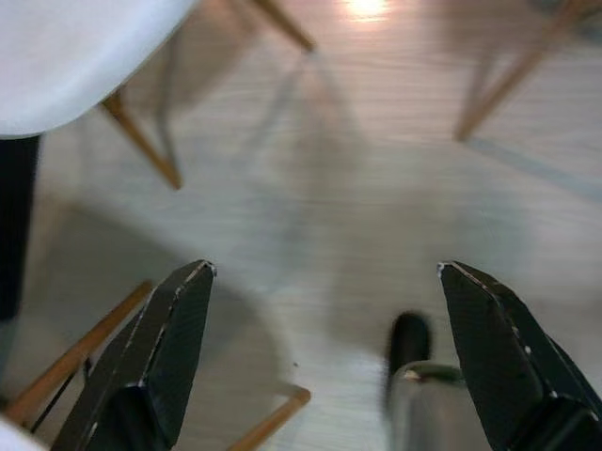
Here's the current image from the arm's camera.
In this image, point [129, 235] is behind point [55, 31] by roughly 46.5 cm.
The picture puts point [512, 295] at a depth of 8.3 cm.
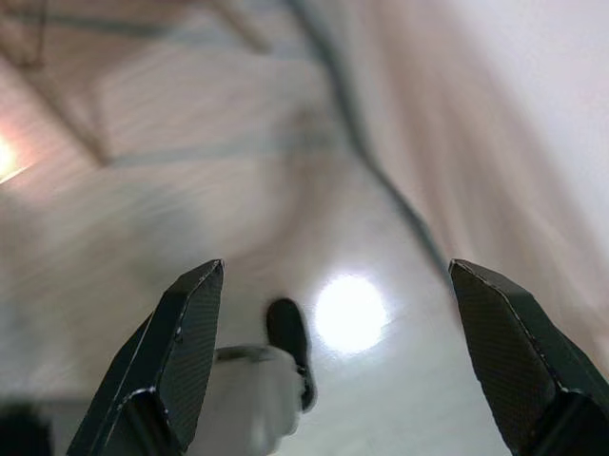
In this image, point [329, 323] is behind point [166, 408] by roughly 61.5 cm.
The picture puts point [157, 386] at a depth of 7.0 cm.
